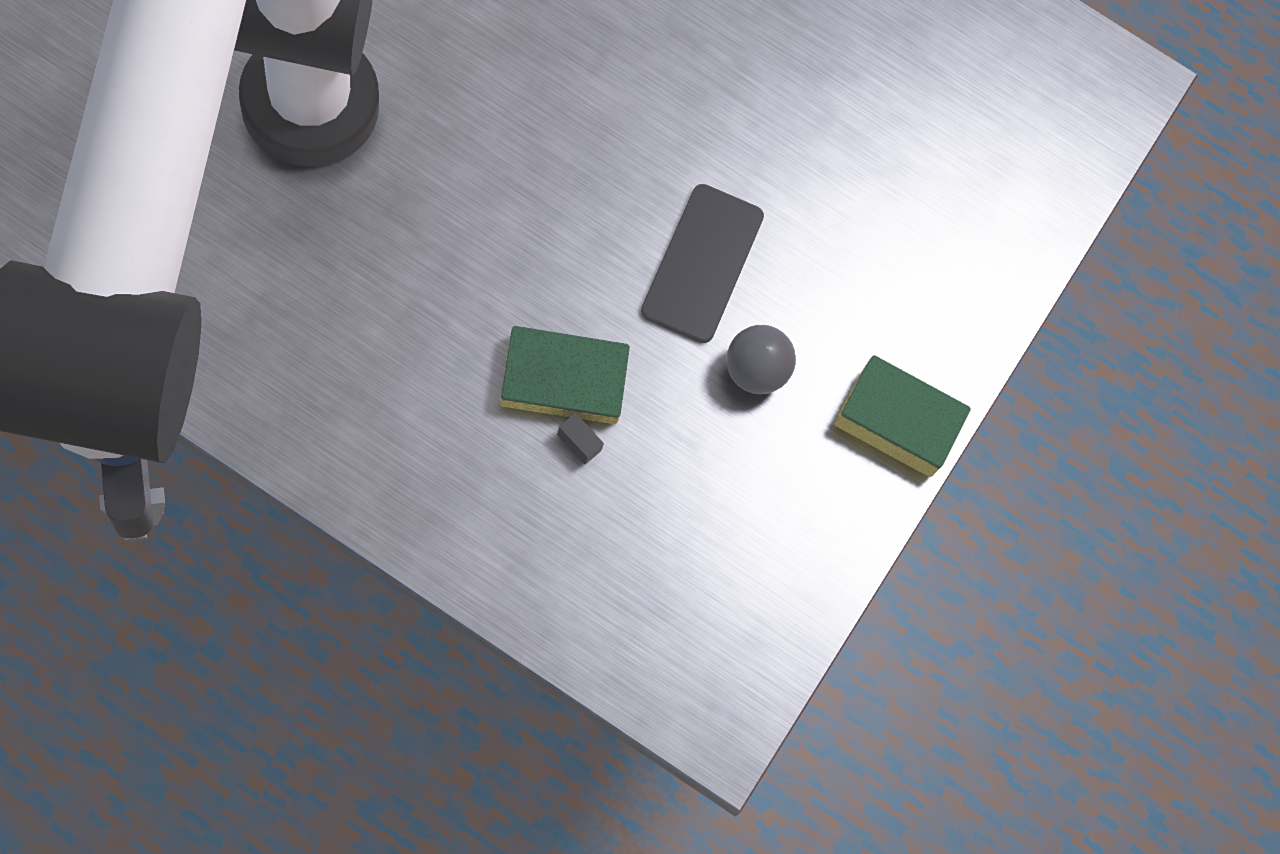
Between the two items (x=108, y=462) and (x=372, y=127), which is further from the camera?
(x=372, y=127)

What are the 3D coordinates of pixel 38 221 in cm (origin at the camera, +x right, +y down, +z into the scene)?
(-57.1, -19.5, 184.0)

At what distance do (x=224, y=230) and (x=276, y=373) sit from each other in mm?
154

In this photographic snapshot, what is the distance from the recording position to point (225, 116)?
74.67 inches

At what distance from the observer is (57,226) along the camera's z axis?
45.65 inches

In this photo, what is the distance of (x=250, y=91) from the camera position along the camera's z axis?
6.134ft

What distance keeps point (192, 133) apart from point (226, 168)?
0.72 meters

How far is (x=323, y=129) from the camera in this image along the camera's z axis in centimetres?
186.7

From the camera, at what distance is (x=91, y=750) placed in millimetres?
2500

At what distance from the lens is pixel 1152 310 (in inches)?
113.34

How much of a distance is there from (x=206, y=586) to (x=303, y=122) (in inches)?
36.12

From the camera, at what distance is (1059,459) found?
278.8cm

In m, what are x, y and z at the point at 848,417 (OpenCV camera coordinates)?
(0.198, -0.009, 1.842)

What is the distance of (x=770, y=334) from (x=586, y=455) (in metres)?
0.21

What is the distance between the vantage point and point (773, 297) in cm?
191.0

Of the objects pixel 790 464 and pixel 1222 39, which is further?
pixel 1222 39

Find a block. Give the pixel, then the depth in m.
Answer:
(580, 438), 1.815 m

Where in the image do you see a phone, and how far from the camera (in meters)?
(702, 263), 1.903 meters

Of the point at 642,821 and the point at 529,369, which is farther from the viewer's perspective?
the point at 642,821
